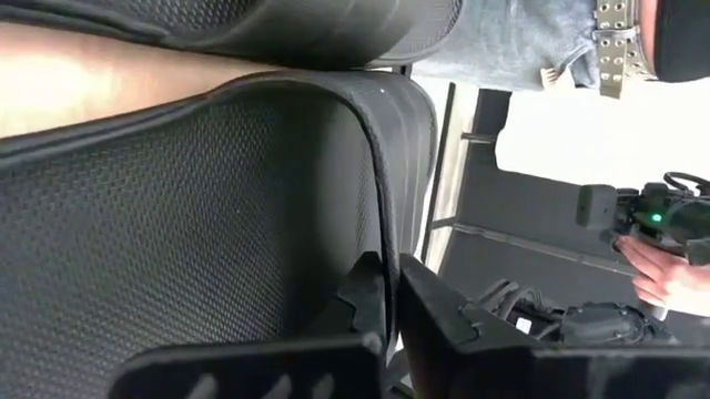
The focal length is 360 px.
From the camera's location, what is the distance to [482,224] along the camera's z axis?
6.779 feet

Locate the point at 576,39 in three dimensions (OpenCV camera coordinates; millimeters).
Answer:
(312, -235, 508)

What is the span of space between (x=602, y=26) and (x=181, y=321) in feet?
1.96

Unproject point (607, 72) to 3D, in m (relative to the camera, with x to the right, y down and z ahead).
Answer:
(0.365, -0.192, 0.520)

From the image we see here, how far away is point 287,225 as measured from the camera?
0.438ft

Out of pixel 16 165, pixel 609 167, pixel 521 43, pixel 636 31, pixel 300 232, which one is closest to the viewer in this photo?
pixel 16 165

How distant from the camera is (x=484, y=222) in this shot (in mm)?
2061

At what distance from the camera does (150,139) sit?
0.10 m

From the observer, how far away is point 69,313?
3.75 inches

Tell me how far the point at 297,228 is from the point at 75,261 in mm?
67

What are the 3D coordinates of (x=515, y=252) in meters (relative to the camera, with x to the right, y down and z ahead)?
(0.849, 0.264, 1.933)

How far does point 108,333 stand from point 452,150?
6.669 ft

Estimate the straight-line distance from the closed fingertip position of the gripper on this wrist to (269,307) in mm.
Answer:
50

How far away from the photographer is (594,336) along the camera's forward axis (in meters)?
0.31

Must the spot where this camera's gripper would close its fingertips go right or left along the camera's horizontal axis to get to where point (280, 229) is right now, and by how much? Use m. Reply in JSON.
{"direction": "left", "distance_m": 0.039}

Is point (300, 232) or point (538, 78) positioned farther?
point (538, 78)

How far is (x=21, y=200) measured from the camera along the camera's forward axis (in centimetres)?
8.3

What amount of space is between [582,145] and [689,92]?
41.9 centimetres

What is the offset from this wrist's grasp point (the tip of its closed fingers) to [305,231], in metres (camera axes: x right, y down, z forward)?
(-0.030, -0.008, 0.028)

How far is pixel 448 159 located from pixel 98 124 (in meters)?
2.02

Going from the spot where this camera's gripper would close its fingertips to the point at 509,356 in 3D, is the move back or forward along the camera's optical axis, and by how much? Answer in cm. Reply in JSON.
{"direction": "back", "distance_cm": 6.7}

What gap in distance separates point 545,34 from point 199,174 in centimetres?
58.5

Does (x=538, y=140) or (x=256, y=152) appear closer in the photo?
(x=256, y=152)

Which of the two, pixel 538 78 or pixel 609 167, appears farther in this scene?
pixel 609 167

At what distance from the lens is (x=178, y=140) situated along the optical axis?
10.3 centimetres

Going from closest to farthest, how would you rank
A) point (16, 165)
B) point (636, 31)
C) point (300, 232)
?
1. point (16, 165)
2. point (300, 232)
3. point (636, 31)

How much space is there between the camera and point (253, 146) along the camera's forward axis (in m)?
0.12
